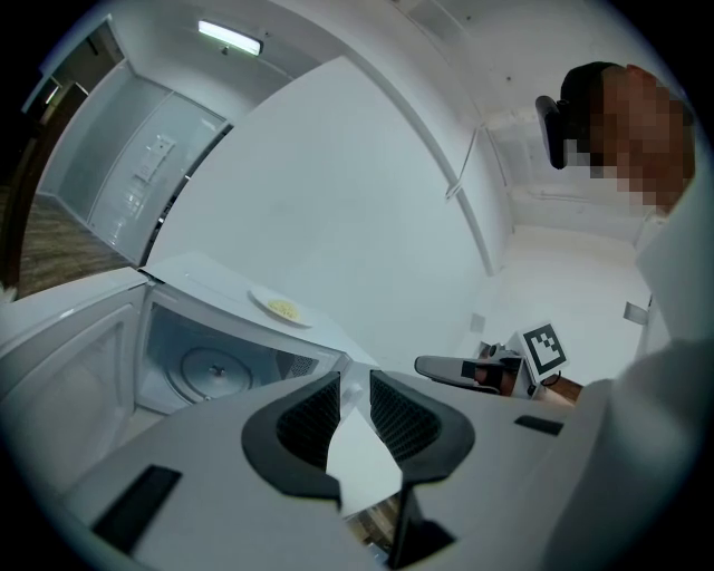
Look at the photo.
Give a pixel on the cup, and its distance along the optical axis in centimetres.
I can't tell, because I don't see any cup.
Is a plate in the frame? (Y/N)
Y
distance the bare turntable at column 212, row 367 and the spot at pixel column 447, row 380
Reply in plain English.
Close to 45.8 cm.
